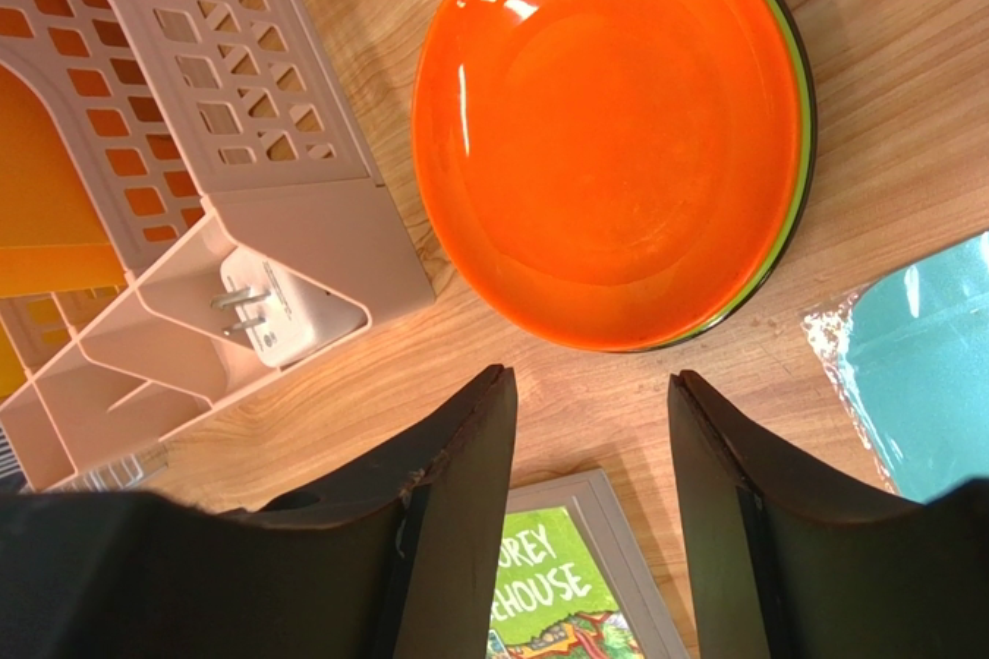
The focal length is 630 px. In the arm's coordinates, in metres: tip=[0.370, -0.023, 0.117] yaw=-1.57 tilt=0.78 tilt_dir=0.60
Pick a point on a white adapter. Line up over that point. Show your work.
White adapter: at (292, 315)
Where the gripper would land: (700, 305)
Error right in the image ≈ -0.173 m
Error up in the image ≈ -0.019 m
Image right, in the arm's axes = (cos(yaw), sin(yaw)) = (cos(-1.57), sin(-1.57)) = (0.001, -1.000)
Image up, in the arm's axes = (-sin(yaw), cos(yaw)) = (1.000, 0.001)
Move = error right × image right + error up × image up = -0.173 × (0.001, -1.000) + (-0.019) × (1.000, 0.001) = (-0.019, 0.173) m
Goal = tip + move = (0.370, -0.023) + (-0.019, 0.173) = (0.351, 0.150) m
Length of the move = √((-0.019)² + 0.173²) = 0.174 m
Lined up already (within 0.02 m)? 0.174 ≥ 0.02, so no
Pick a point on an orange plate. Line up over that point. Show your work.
Orange plate: at (608, 110)
Where the gripper would land: (700, 305)
Error right in the image ≈ -0.042 m
Error up in the image ≈ 0.065 m
Image right, in the arm's axes = (cos(yaw), sin(yaw)) = (cos(-1.57), sin(-1.57)) = (0.001, -1.000)
Image up, in the arm's axes = (-sin(yaw), cos(yaw)) = (1.000, 0.001)
Move = error right × image right + error up × image up = -0.042 × (0.001, -1.000) + 0.065 × (1.000, 0.001) = (0.065, 0.042) m
Goal = tip + move = (0.370, -0.023) + (0.065, 0.042) = (0.435, 0.019) m
Length of the move = √(0.065² + 0.042²) = 0.077 m
Lined up already (within 0.02 m)? 0.077 ≥ 0.02, so no
